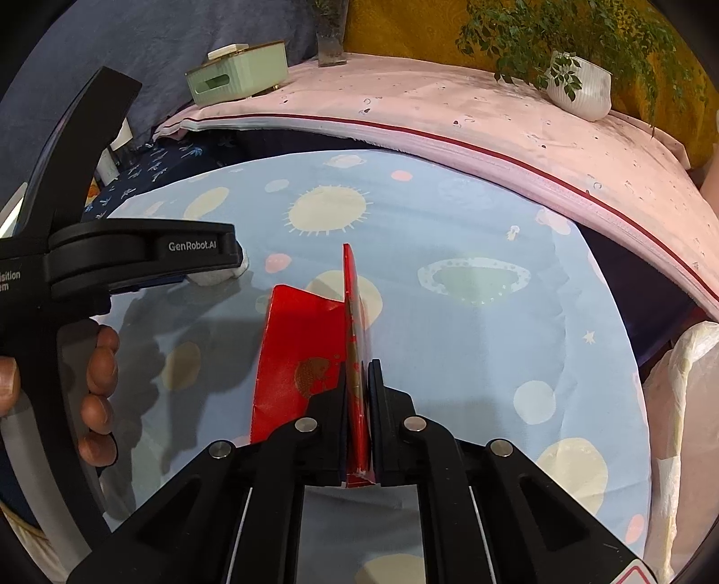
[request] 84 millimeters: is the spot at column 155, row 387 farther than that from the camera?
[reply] Yes
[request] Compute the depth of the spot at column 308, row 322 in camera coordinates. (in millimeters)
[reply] 130 millimeters
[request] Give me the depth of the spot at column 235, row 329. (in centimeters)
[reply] 15.3 centimeters
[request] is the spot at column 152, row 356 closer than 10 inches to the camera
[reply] Yes
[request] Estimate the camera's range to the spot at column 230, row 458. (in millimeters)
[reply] 61 millimeters
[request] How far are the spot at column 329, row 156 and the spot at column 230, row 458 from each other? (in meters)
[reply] 0.288 meters
